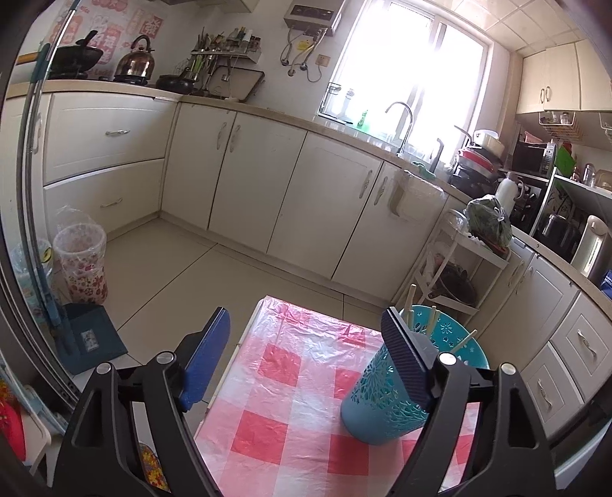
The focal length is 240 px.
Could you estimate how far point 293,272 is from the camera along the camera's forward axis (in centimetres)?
128.1

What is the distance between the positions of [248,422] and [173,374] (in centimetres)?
20.6

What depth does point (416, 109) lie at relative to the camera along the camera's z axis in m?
1.338

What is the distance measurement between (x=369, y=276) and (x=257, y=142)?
0.885m

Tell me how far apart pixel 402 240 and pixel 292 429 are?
104.3cm

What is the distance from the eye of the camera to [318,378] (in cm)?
29.5

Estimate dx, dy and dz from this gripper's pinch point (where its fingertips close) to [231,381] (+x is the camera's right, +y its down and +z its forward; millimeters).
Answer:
(-87, 124, 110)

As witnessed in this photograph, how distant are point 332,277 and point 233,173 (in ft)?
2.469

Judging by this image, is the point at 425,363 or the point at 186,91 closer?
the point at 425,363

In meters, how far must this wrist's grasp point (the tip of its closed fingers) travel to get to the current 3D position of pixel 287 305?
0.284

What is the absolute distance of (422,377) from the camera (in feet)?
0.215

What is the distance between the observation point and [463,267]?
104.4cm

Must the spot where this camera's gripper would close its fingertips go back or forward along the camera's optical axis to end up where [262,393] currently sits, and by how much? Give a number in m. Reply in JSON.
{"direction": "forward", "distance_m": 0.115}

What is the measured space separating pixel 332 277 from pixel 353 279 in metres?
0.114

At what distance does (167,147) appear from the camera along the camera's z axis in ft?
3.558

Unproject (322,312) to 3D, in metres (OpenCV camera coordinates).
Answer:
(0.088, 0.311, 1.118)

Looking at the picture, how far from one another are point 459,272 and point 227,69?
6.332 feet

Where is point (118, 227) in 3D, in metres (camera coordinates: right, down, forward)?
(-0.970, -0.109, 0.943)

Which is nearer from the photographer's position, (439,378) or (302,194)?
(439,378)

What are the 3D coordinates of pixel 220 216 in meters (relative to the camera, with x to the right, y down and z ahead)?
(-0.455, -0.172, 1.220)

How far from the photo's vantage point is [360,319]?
1.165 metres

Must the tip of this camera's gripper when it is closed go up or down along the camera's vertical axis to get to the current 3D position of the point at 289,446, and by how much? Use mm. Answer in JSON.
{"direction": "down", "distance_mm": 185}

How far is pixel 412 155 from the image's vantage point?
145.0 centimetres

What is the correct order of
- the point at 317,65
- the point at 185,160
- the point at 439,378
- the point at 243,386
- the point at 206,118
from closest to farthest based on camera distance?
the point at 439,378 → the point at 243,386 → the point at 206,118 → the point at 185,160 → the point at 317,65

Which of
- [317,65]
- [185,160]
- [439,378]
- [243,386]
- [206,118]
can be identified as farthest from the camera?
[317,65]

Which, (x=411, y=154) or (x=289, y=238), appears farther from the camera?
(x=411, y=154)

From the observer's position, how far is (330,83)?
132.3 centimetres
